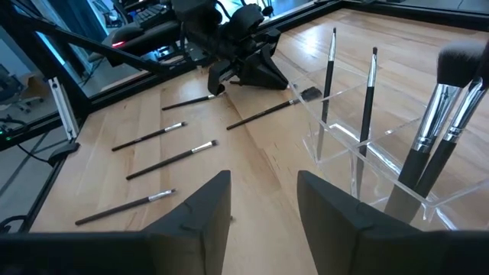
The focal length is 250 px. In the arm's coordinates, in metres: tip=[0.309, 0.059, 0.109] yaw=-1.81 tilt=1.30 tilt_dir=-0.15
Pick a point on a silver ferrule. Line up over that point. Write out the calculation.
Silver ferrule: pixel (444, 98)
Going straight down, the gripper lands: below the picture
Gap right in the picture ≈ 0.118 m
Gap up in the picture ≈ 0.068 m
Picture right, in the arm's axes = (cos(yaw), sin(yaw)) = (cos(-1.81), sin(-1.81)) = (-0.237, -0.972)
Picture up, in the arm's axes = (-sin(yaw), cos(yaw)) = (0.972, -0.237)
Move = gap right × picture right + gap up × picture up = 0.118 × (-0.237, -0.972) + 0.068 × (0.972, -0.237) = (0.038, -0.131) m
New position = tip + move = (0.309, 0.059) + (0.038, -0.131) = (0.347, -0.072) m
Distance to move = √(0.038² + (-0.131)²) = 0.136 m
Lined up before moving (within 0.02 m)? 0.136 ≥ 0.02, so no
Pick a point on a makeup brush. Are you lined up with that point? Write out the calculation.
Makeup brush: pixel (311, 92)
Going straight down, the gripper lands: below the picture
Gap right in the picture ≈ 0.063 m
Gap up in the picture ≈ 0.276 m
Picture right, in the arm's axes = (cos(yaw), sin(yaw)) = (cos(-1.81), sin(-1.81)) = (-0.237, -0.972)
Picture up, in the arm's axes = (-sin(yaw), cos(yaw)) = (0.972, -0.237)
Move = gap right × picture right + gap up × picture up = 0.063 × (-0.237, -0.972) + 0.276 × (0.972, -0.237) = (0.253, -0.127) m
New position = tip + move = (0.309, 0.059) + (0.253, -0.127) = (0.562, -0.068) m
Distance to move = √(0.253² + (-0.127)²) = 0.283 m
Lined up (within 0.02 m)? 0.283 ≥ 0.02, so no
